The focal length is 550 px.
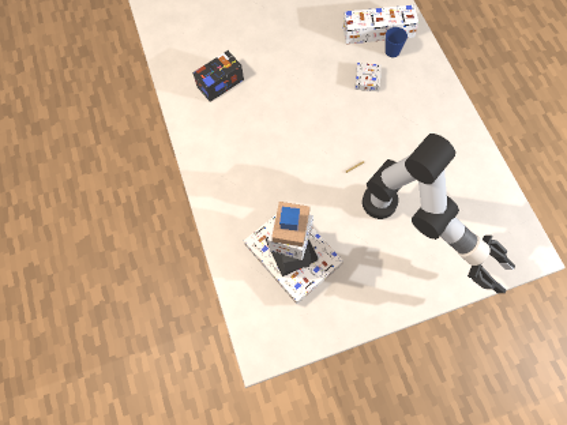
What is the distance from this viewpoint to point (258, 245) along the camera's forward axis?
4.643 feet

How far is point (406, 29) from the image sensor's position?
1633mm

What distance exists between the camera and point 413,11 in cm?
162.3

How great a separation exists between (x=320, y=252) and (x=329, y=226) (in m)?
0.094

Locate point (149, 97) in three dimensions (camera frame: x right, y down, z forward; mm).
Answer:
(-617, -529, 2503)

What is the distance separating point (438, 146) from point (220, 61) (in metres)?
0.750

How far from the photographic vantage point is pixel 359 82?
1589mm

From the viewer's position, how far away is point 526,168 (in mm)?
2328

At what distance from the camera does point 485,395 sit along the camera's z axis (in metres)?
2.019

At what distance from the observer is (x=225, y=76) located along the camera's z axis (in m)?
1.560

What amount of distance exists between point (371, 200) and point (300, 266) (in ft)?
0.894

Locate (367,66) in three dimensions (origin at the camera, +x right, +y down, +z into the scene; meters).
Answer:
(0.250, -0.436, 1.608)

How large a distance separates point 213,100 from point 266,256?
20.46 inches

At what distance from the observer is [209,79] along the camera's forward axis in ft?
5.084

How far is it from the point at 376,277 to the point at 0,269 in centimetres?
160.6

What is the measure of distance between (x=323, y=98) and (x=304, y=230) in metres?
0.568

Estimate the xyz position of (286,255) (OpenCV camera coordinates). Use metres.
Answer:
(0.008, 0.100, 1.287)

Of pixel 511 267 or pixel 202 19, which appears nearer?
pixel 511 267

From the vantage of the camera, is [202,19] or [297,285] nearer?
[297,285]

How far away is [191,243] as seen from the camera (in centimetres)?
225.3
